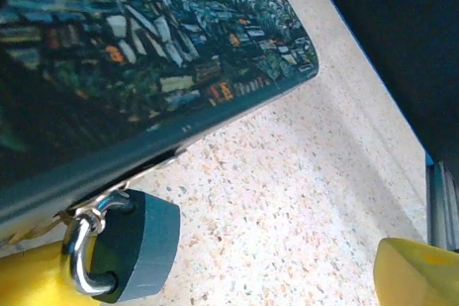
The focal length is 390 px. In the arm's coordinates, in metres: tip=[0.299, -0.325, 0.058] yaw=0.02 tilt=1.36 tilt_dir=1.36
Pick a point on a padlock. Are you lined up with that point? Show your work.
Padlock: pixel (129, 244)
Going straight down, the gripper lands at: (124, 304)
Error right in the picture ≈ -0.024 m
Error up in the picture ≈ -0.003 m
Picture right, in the arm's axes = (cos(yaw), sin(yaw)) = (cos(0.02), sin(0.02)) = (1.000, 0.020)
Picture up, in the arm's axes = (-sin(yaw), cos(yaw)) = (-0.020, 1.000)
Move = error right * picture right + error up * picture up = -0.024 * (1.000, 0.020) + (-0.003) * (-0.020, 1.000) = (-0.024, -0.003) m
New position = tip + move = (0.299, -0.325) + (-0.024, -0.003) = (0.275, -0.328) m
Length of the move = sqrt((-0.024)^2 + (-0.003)^2) = 0.024 m
Lined up (within 0.02 m)? 0.024 >= 0.02, so no
